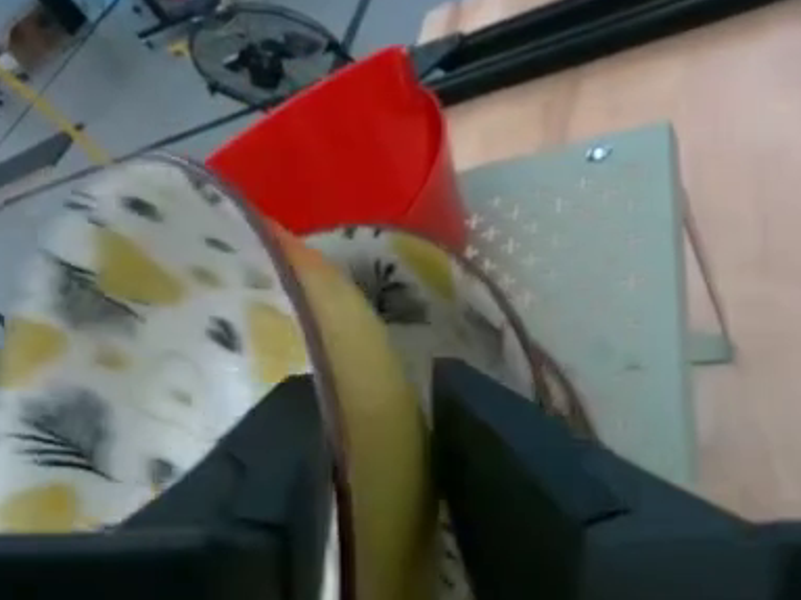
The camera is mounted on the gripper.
Operator: How far do I need to slide sideways to line up with the white speckled bowl located at (128, 352) in millimeters? Tell me briefly.
Robot: Looks like 51 millimetres left.
Operator: Robot, how far are your fingertips from the yellow bowl located at (373, 429) in millimeters? Tell me briefly.
Robot: Around 25 millimetres, I'd say.
Operator: what's the forward distance to the white speckled bowl located at (128, 352) from the fingertips along the tool axis
(in millimeters) Tell me briefly.
Robot: Approximately 39 millimetres.
